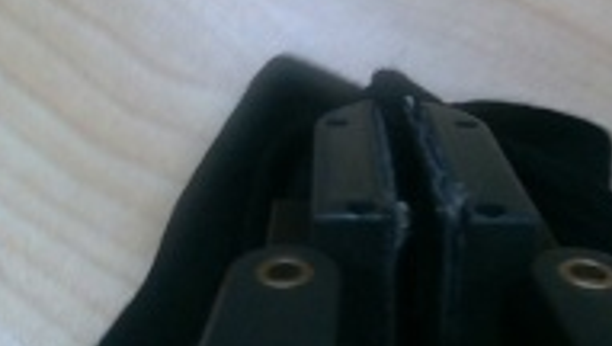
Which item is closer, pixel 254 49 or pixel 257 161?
pixel 257 161

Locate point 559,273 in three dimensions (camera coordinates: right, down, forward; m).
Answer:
(0.026, 0.010, 0.072)

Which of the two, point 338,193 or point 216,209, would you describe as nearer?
point 338,193

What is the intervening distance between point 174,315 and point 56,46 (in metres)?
0.072

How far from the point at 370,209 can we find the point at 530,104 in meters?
0.069

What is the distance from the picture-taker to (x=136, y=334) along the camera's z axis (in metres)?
0.096

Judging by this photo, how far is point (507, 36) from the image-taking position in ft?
0.452

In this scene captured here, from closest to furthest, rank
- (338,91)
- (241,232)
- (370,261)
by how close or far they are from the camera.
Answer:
(370,261) < (241,232) < (338,91)

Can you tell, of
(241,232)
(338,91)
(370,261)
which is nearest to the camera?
(370,261)

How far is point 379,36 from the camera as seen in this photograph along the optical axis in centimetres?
13.9

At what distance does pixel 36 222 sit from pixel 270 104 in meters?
0.049

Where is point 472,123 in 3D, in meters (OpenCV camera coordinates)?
(0.023, -0.007, 0.095)

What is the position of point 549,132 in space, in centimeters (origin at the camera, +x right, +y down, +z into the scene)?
(4.5, -0.7, 12.6)

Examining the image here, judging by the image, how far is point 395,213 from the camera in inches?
3.07

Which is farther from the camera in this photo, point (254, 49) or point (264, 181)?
point (254, 49)

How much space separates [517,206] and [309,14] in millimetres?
77

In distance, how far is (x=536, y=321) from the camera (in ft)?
0.232

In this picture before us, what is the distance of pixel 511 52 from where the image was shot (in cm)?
13.7

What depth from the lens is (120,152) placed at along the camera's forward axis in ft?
0.438

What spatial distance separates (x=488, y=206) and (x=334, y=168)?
19 millimetres

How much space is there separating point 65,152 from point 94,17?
0.097 ft

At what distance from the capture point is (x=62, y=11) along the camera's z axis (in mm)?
144

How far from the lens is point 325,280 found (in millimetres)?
71
